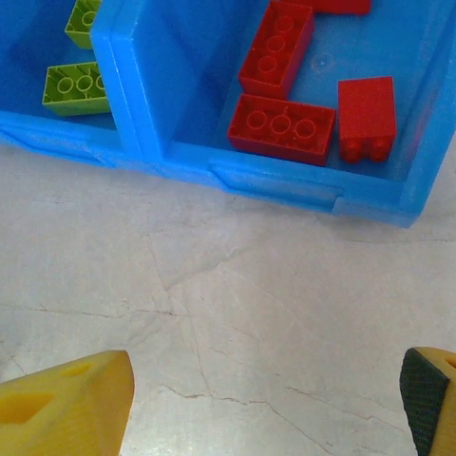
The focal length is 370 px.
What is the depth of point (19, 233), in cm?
28.4
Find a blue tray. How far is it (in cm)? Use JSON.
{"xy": [169, 57], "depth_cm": 19.4}
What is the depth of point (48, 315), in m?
0.264
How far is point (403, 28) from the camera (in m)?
0.261
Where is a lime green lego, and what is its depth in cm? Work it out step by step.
Location: (74, 90)
Edge pixels: (72, 65), (77, 114)
Size in pixels = sqrt((77 - 72)^2 + (114 - 65)^2) = 49 px
Real size ≈ 3.7 cm
Distance = focal length * real size / size in pixels = 370 * 3.7 / 49 = 27.9 cm
